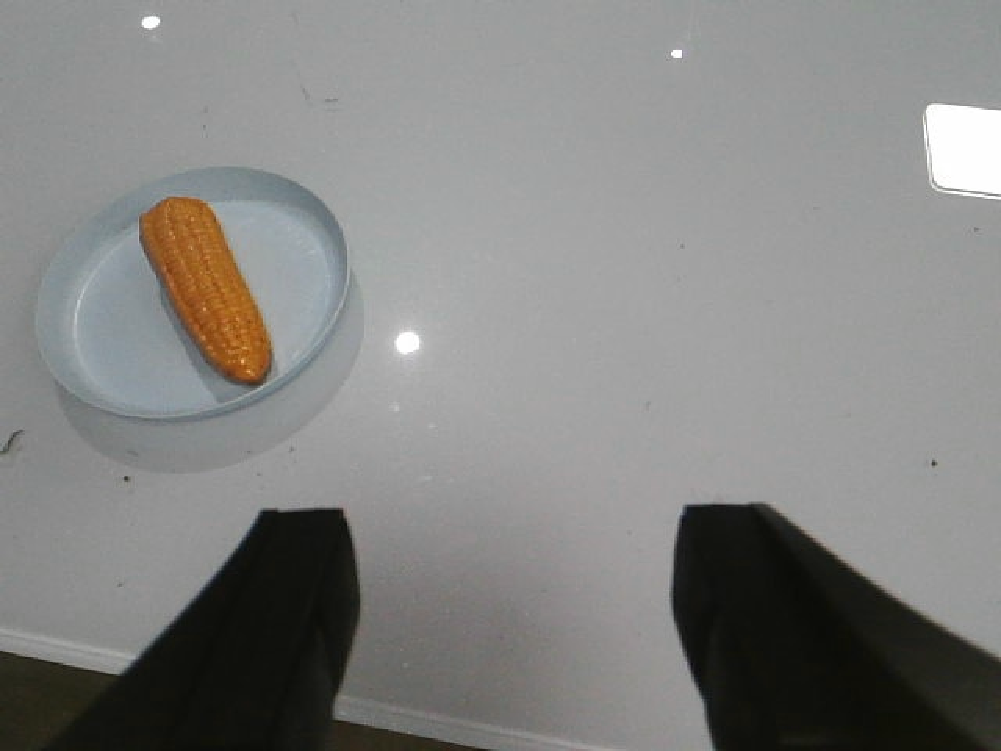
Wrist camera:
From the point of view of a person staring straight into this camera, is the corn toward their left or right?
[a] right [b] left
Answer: [a]
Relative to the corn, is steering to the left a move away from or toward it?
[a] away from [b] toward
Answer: [b]
